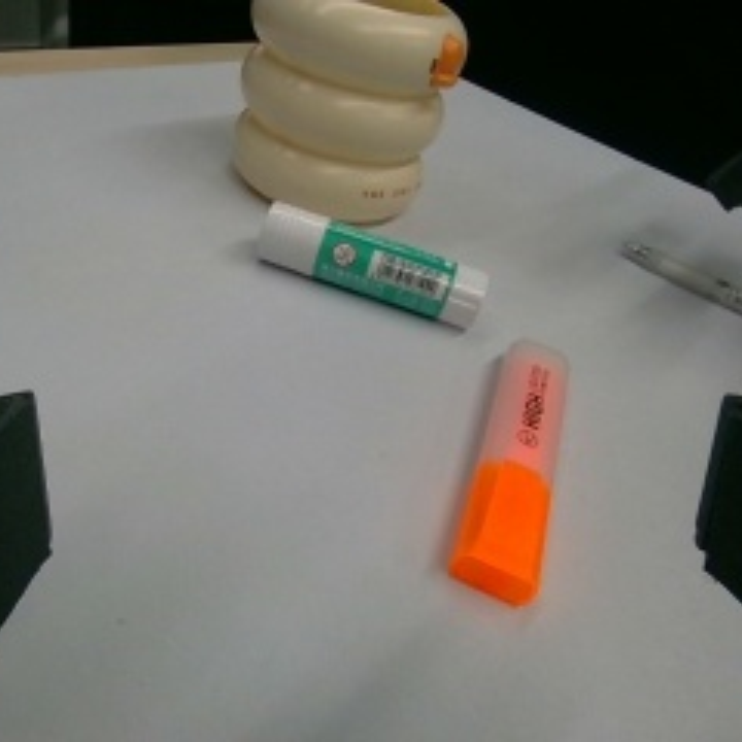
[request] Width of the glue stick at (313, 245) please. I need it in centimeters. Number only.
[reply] 2.5
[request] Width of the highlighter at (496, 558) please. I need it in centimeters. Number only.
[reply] 2.3
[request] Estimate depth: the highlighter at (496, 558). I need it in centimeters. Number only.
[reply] 18.5
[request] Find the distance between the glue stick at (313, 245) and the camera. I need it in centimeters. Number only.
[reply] 28.3
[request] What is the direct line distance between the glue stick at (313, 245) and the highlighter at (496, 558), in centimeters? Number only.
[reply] 15.2
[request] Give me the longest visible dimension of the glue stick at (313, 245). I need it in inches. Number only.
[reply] 3.9
